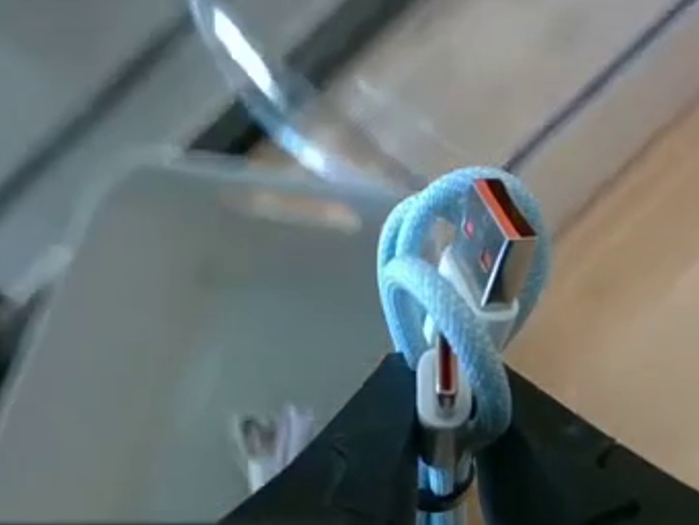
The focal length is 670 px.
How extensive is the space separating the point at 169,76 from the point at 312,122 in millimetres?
1441

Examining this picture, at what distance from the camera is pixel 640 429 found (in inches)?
10.00

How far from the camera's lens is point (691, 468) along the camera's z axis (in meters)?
0.243

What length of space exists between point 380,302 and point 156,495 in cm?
13.1

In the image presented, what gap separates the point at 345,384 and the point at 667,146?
0.183 meters

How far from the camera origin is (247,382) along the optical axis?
1.003 ft

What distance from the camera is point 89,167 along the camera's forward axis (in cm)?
162.6

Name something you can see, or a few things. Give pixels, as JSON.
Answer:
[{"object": "clear tub", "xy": [165, 306]}, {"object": "small bundled light-blue USB cable", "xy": [443, 286]}]

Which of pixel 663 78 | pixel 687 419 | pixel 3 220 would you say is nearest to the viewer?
pixel 687 419

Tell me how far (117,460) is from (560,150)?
0.818 ft

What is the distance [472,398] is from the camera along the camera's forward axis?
0.086 m

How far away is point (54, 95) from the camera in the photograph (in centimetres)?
176.2

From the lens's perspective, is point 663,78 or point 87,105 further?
point 87,105

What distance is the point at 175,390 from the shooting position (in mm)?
315

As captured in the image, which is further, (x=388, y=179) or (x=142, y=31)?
(x=142, y=31)

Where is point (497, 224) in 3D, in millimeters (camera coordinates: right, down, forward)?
(21, -5, 93)

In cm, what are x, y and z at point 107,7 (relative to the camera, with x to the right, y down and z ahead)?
(-65.7, -69.7, 185.0)

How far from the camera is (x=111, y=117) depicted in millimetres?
1674
